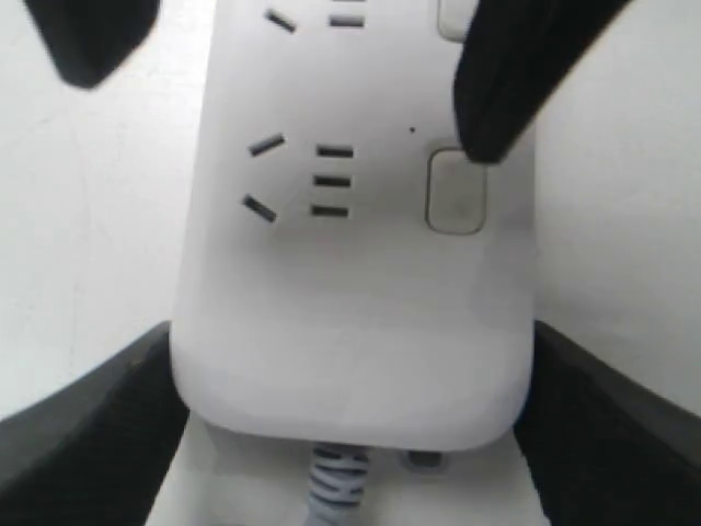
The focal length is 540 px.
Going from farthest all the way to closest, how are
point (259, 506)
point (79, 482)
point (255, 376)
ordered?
1. point (259, 506)
2. point (255, 376)
3. point (79, 482)

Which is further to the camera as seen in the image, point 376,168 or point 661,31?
point 661,31

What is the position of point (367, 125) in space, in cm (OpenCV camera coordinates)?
(0.4, -2.3, 10.9)

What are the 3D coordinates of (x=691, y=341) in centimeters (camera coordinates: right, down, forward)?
(8.2, 2.5, 13.1)

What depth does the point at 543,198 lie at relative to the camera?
13.9 cm

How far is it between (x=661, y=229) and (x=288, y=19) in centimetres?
10.3

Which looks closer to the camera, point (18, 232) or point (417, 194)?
point (417, 194)

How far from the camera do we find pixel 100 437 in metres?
0.083

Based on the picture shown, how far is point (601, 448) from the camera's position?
0.085m

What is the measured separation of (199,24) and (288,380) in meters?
0.106

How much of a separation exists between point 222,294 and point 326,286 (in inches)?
0.77

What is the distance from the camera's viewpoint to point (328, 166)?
107 mm

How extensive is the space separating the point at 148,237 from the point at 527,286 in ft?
0.311

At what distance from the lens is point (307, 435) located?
0.326ft

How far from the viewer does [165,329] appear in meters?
0.109

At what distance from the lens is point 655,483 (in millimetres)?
73

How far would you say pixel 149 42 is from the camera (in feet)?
0.500

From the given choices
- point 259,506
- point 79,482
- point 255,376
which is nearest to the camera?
point 79,482

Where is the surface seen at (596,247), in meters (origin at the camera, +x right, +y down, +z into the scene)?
(0.062, 0.002, 0.136)

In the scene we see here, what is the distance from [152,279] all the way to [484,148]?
3.80 inches

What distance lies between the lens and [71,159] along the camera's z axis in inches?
5.77

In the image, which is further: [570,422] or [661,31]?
[661,31]

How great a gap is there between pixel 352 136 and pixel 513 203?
0.112 ft
